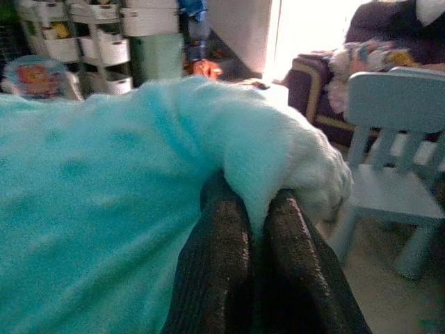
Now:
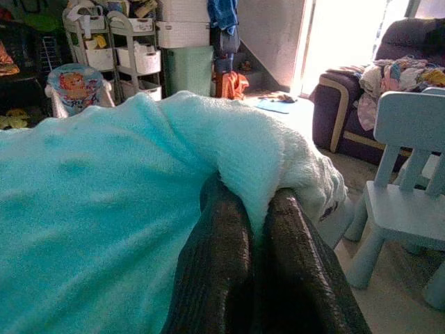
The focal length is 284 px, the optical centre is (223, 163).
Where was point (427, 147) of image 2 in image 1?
[394, 126]
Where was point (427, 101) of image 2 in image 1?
[394, 81]
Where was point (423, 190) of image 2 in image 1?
[392, 168]
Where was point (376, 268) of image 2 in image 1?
[352, 246]
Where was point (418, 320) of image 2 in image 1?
[392, 291]
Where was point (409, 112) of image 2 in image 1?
[378, 92]
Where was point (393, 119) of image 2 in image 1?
[362, 100]
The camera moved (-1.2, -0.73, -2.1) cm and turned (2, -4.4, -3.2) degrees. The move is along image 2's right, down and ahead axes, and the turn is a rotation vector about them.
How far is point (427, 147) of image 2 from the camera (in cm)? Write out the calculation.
Match in image 1: (394, 126)
Lens distortion: small
With the camera's turn undone = (394, 126) rotated by (-2, 4.4, 3.2) degrees = (426, 145)
Disparity in y = 145 - 147 = -2 px, too small to triangulate
Depth by eye ≈ 100.7 cm
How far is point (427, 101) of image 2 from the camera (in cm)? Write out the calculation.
Match in image 1: (394, 81)
Lens distortion: small
With the camera's turn undone = (394, 81) rotated by (-2, 4.4, 3.2) degrees = (428, 98)
Disparity in y = 98 - 101 = -3 px, too small to triangulate
Depth by eye ≈ 95.3 cm
